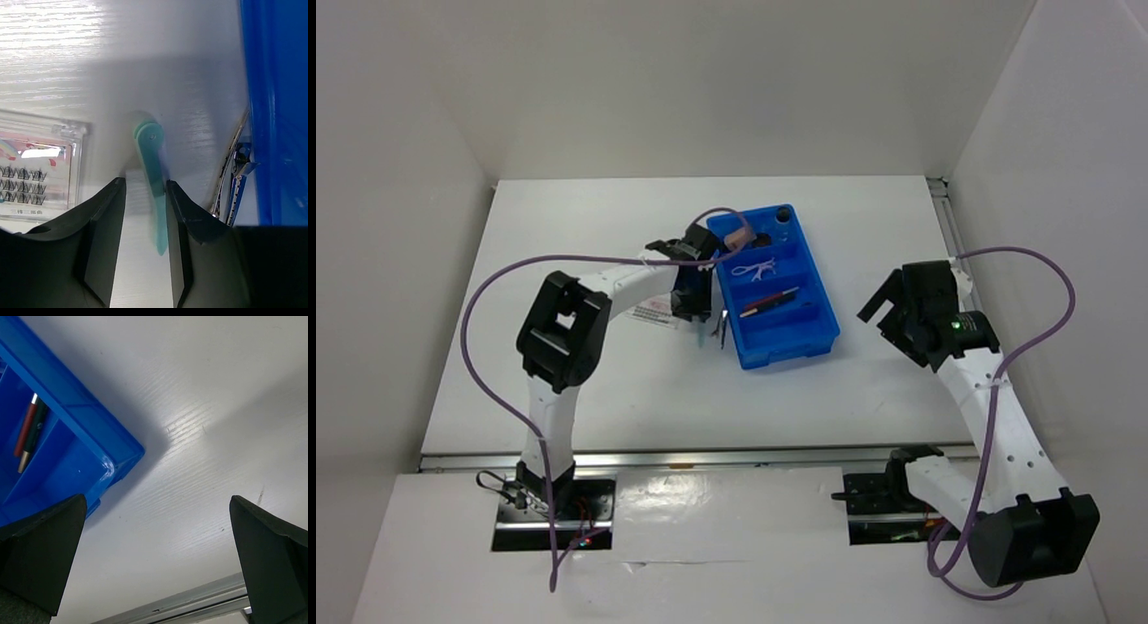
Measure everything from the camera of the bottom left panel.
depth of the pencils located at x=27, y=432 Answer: 35 centimetres.
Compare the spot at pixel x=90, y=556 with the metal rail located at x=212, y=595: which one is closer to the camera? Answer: The metal rail located at x=212, y=595.
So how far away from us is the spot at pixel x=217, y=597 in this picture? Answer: 33 centimetres.
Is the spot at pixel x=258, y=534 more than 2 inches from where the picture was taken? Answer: Yes.
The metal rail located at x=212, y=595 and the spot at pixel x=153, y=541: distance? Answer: 11 centimetres.
